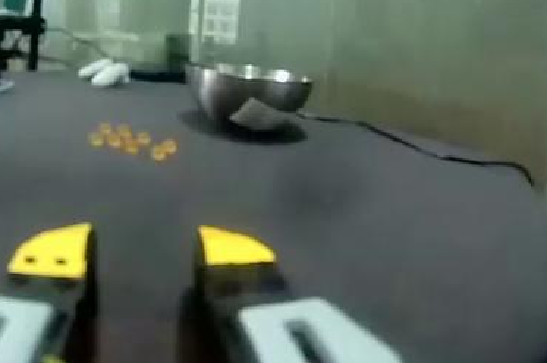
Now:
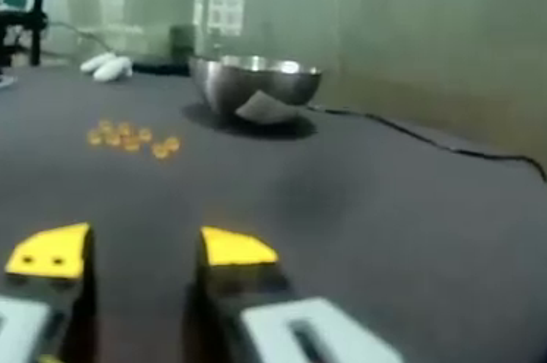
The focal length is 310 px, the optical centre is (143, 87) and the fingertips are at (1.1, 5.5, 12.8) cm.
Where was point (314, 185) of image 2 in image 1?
[307, 188]
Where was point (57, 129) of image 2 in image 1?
[58, 132]
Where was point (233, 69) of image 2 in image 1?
[228, 77]
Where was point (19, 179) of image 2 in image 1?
[27, 178]
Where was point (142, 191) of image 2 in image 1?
[144, 190]
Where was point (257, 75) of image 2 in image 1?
[251, 83]
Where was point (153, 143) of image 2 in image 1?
[151, 146]
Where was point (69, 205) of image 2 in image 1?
[71, 206]
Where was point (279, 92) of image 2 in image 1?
[271, 100]
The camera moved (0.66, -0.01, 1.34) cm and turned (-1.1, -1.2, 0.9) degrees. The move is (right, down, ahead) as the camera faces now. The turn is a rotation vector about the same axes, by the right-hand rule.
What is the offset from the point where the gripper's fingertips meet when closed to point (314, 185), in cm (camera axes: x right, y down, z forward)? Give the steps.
Same point in image 1: (307, 188)
Lens distortion: too large to triangulate
Depth by eye ≈ 24.5 cm
Right of the camera ≈ 15.8 cm
Down from the camera ≈ 9.0 cm
From the fingertips = (right, down, depth) − fingertips = (15.8, 9.0, 24.5) − (1.1, 5.5, 12.8) = (14.7, 3.5, 11.7) cm
Would the fingertips close on that exact spot? no
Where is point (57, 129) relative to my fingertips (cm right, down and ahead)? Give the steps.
Same point in image 1: (58, 132)
Lens distortion: small
With the camera's turn undone = (58, 132) rotated by (1.1, 1.2, -0.9) degrees = (66, 127)
Shift in x = 66 − 57 = 9 px, too small to triangulate
Depth by eye ≈ 35.9 cm
Right of the camera ≈ -10.3 cm
Down from the camera ≈ 5.0 cm
From the fingertips = (right, down, depth) − fingertips = (-10.3, 5.0, 35.9) − (1.1, 5.5, 12.8) = (-11.4, -0.5, 23.1) cm
Would the fingertips close on that exact spot? no
